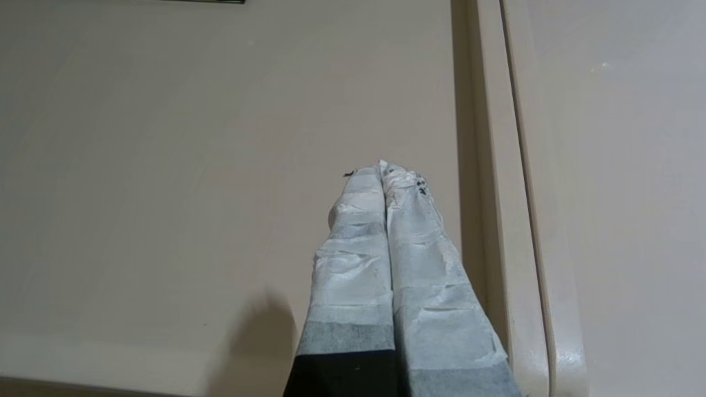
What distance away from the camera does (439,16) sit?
0.313 m

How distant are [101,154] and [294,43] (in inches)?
5.54

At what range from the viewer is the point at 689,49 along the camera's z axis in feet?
1.004

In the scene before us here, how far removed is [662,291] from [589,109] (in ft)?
0.396

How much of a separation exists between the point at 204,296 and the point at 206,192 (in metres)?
0.058

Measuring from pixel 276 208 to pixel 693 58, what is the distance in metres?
0.299

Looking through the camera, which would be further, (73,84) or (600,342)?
(73,84)

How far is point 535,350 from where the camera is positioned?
0.175 m

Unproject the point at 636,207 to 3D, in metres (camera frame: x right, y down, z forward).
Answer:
(0.150, 0.005, 0.235)

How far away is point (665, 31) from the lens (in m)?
0.318

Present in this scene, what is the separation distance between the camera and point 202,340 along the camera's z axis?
0.193 meters

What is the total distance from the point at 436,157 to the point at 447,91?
0.050 m

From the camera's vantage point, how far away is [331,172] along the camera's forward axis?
24.2cm

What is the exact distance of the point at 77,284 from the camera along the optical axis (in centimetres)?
20.7

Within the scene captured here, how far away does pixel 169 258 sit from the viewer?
0.214m

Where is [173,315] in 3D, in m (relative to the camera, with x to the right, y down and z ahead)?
(-0.081, 0.053, 0.198)

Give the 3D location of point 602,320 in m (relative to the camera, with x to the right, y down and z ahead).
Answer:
(0.115, 0.056, 0.203)

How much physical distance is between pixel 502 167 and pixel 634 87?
13.6 centimetres

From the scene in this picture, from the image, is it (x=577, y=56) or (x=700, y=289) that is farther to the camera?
(x=577, y=56)

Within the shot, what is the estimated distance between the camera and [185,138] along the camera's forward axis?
25.5 cm

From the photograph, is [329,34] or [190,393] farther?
[329,34]
